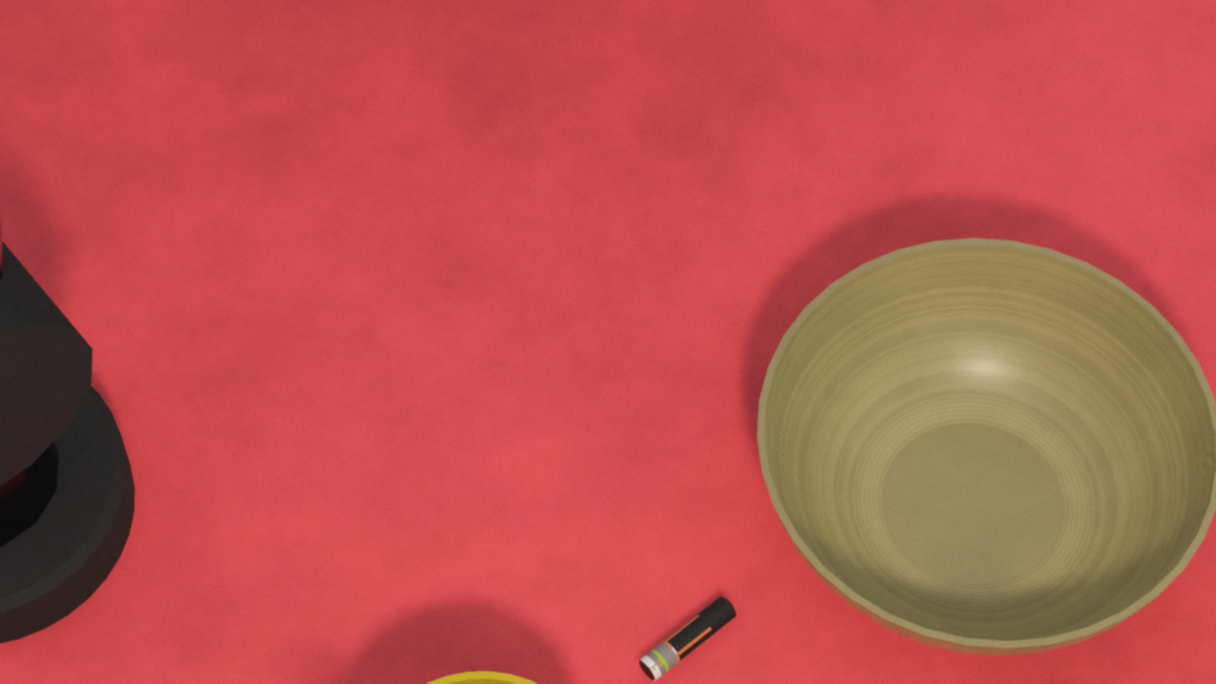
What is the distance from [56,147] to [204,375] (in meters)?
0.140

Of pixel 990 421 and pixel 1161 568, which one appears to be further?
pixel 990 421

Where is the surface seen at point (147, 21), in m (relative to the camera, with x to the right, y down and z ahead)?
(-0.213, -0.148, 1.296)

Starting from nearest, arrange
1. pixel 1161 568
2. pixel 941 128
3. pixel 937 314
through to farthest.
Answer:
1. pixel 1161 568
2. pixel 937 314
3. pixel 941 128

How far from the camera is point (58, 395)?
1.038 metres

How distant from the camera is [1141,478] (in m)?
1.153

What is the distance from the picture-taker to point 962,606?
1.139 m

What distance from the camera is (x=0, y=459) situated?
1.042 m

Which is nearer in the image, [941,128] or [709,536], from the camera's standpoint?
[709,536]

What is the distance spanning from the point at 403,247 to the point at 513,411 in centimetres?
9.6

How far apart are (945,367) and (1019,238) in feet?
0.276

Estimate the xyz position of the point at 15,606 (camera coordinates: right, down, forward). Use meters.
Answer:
(-0.235, 0.105, 1.112)

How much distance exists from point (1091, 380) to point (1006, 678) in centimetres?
13.4

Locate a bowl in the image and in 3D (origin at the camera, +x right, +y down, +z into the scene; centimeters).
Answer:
(988, 445), at (16.0, 4.4, 117.9)

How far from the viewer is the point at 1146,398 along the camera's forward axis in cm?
115.7

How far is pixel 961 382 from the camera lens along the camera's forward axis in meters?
1.188

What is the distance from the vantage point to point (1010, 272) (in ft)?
3.836

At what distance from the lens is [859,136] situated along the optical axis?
4.145ft
